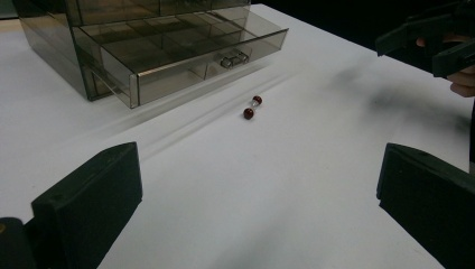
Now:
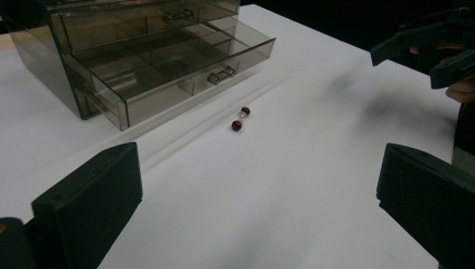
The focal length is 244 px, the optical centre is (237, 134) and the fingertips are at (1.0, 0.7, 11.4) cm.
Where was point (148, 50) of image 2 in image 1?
[159, 33]
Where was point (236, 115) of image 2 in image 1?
[247, 104]
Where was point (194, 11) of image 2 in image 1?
out of view
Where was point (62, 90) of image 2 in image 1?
[69, 70]
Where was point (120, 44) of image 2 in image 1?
[129, 25]
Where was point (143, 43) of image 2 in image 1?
[154, 25]
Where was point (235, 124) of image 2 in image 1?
[247, 112]
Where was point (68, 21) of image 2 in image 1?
out of view
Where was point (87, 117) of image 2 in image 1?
[95, 98]
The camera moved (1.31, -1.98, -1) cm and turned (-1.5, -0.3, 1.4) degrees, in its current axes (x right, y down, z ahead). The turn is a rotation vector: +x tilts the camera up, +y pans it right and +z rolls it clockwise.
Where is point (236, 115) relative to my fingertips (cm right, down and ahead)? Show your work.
In image 1: (247, 104)
Lens distortion: small
Without the rotation = (247, 104) rotated by (1.5, 0.3, -1.4) degrees = (248, 97)
Shift in y = 97 - 115 = -18 px
Pixels from centre = 97 - 134 = -37 px
Depth = (focal length · move down - pixels from centre · move ahead) / shift = (244 · (-1.98) - (-37) · (-1)) / (-18) = (-483.12 - 37) / (-18) = -520.12 / (-18) = 28.9 cm
Right of the camera = (x - centre x) · depth / focal length = (236 - 237) · 28.9 / 244 = -0.1 cm
Down from the camera = (y - centre y) · depth / focal length = (115 - 134) · 28.9 / 244 = -2.3 cm
From the fingertips = (right, down, depth) - fingertips = (-0.1, -2.3, 28.9) - (1.0, 0.7, 11.4) = (-1.1, -3.0, 17.5) cm
Between the fingers? no
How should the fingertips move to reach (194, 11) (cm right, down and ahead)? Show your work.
In image 1: out of view, so can't triangulate
Estimated depth ≈ 27.5 cm
Right of the camera = (x - centre x) · depth / focal length = (194 - 237) · 27.5 / 244 = -4.8 cm
Down from the camera = (y - centre y) · depth / focal length = (11 - 134) · 27.5 / 244 = -13.9 cm
From the fingertips = (right, down, depth) - fingertips = (-4.8, -13.9, 27.5) - (1.0, 0.7, 11.4) = (-5.8, -14.6, 16.1) cm
Between the fingers? no
